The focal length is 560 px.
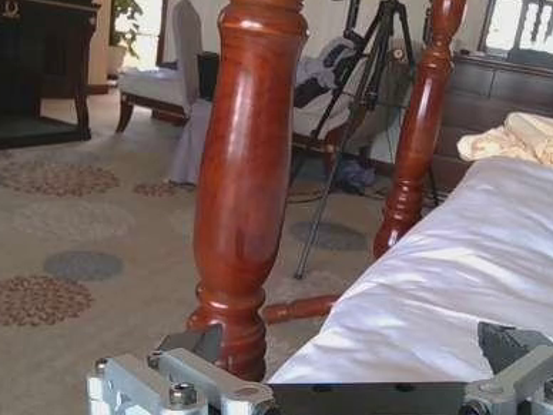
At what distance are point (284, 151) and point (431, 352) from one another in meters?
0.270

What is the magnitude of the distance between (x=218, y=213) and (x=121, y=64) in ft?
17.589

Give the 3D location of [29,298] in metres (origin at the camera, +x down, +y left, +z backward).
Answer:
(0.254, 0.686, -1.618)

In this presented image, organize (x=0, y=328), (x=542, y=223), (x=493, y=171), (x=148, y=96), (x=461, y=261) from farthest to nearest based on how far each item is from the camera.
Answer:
(x=148, y=96)
(x=0, y=328)
(x=493, y=171)
(x=542, y=223)
(x=461, y=261)

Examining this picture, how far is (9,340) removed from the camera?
141.3cm

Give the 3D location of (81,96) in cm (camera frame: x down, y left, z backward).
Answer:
(-67.4, 117.1, -349.1)

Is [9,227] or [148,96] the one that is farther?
[148,96]

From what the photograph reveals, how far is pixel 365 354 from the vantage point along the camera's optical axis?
1.268 feet

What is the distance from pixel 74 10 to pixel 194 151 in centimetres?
116.0

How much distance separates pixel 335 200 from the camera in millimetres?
3082

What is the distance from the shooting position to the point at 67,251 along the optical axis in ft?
6.360

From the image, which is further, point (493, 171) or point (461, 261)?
point (493, 171)

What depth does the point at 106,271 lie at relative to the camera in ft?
6.025

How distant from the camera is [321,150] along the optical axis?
3252 millimetres

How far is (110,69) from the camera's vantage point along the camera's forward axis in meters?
5.447

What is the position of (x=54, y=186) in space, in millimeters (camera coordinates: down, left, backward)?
(-95, 977, -2566)

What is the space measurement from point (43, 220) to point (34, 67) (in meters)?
1.618

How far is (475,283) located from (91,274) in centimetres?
151.9

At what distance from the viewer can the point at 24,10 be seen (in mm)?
2918

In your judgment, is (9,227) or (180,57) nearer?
(9,227)

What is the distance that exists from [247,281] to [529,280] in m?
0.290

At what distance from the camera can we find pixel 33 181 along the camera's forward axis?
258.7 centimetres

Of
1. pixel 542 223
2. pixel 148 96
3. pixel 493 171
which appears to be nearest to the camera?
pixel 542 223
